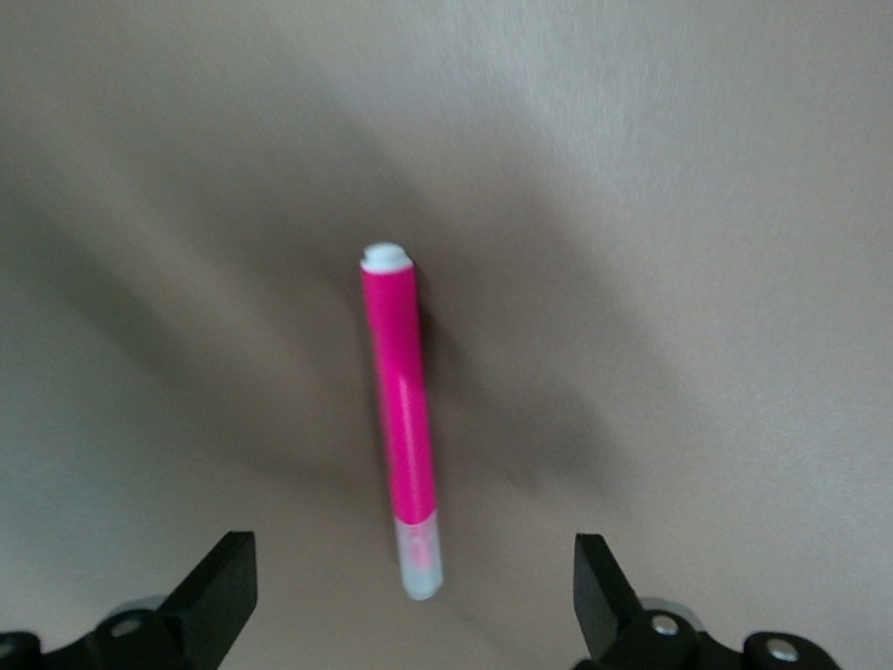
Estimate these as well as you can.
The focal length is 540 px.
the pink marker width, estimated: 15 millimetres
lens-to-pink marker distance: 165 millimetres
